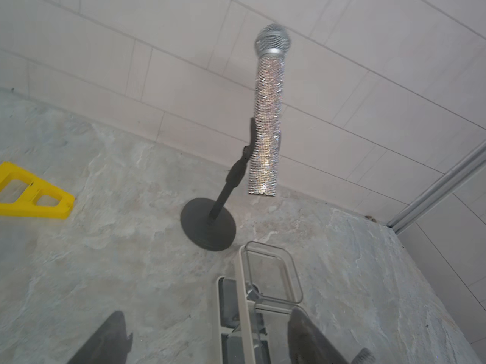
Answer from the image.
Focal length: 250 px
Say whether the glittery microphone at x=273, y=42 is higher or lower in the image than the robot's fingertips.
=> higher
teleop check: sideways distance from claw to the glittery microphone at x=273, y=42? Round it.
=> right: 9 cm
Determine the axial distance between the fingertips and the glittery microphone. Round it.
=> about 32 cm
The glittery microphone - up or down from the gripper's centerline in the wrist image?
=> up
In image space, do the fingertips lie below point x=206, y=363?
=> no
